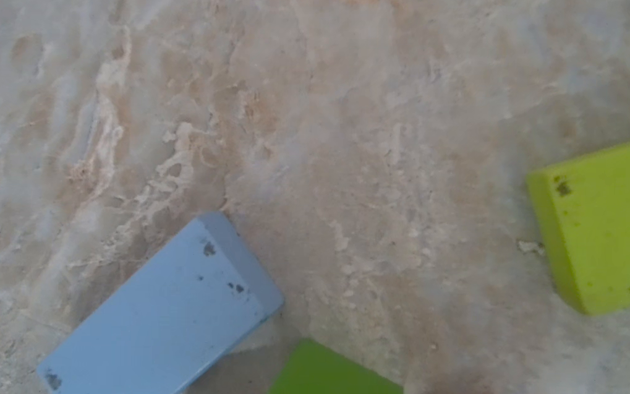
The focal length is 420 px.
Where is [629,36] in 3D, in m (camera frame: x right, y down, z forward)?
(0.074, -0.035, 0.095)

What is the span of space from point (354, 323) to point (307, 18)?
0.251 ft

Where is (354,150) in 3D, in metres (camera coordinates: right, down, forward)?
(0.010, -0.011, 0.108)

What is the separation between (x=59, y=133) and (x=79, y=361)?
61 mm

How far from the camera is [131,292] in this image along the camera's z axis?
10.6 centimetres

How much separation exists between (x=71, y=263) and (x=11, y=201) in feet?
0.088

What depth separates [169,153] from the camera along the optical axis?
0.119 meters

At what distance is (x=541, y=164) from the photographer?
0.099m

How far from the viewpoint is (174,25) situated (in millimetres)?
117

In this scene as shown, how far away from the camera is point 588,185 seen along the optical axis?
84mm

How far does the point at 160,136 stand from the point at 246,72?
30 mm

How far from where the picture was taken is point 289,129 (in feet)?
0.367

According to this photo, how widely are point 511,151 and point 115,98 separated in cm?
10.9

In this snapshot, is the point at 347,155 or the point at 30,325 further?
the point at 30,325

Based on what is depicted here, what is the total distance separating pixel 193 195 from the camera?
118 millimetres

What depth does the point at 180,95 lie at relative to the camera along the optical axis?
0.118m

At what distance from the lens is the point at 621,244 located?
84 millimetres

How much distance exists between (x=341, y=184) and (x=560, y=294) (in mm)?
59

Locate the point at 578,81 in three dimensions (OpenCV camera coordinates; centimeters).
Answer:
(6.3, -2.6, 9.7)

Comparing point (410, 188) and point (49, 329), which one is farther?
point (49, 329)
